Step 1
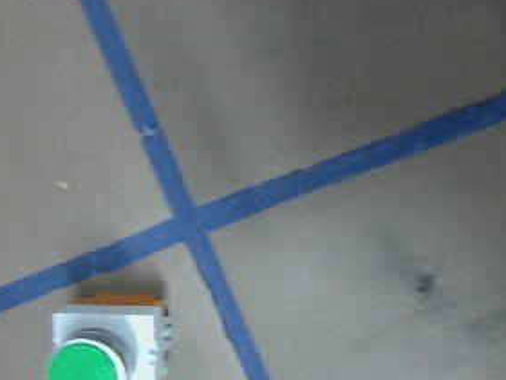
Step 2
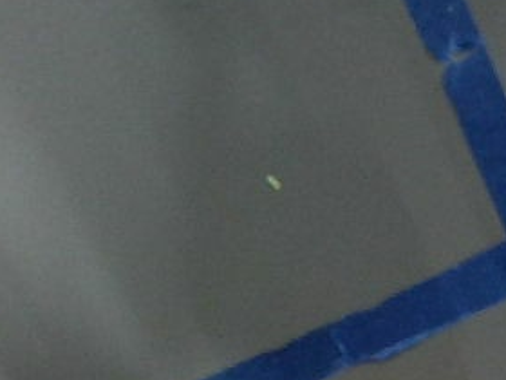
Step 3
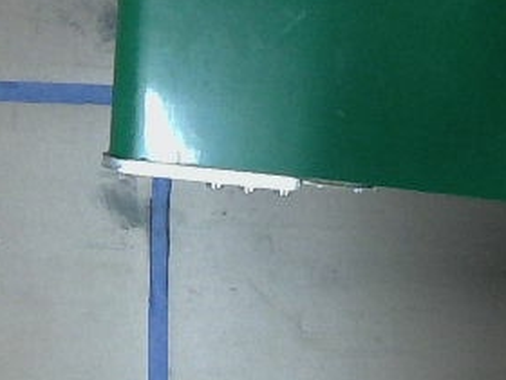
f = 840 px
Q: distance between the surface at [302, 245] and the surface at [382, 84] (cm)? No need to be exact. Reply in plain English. It's about 12 cm.
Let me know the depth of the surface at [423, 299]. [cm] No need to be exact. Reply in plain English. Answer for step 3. That's 43 cm.
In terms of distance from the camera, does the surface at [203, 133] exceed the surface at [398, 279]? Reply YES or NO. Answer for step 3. NO.
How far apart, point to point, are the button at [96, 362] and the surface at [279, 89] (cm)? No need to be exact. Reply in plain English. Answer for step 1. roughly 13 cm
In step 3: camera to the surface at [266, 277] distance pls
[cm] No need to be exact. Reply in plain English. That's 44 cm.
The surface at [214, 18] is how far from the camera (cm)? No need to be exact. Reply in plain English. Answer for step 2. The camera is 16 cm from the surface at [214, 18].
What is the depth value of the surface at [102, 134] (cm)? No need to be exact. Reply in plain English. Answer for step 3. 43 cm from the camera.
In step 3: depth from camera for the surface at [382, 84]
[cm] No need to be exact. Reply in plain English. It's about 34 cm away.
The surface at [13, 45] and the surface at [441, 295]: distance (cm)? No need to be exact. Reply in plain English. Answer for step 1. About 20 cm, straight-line.
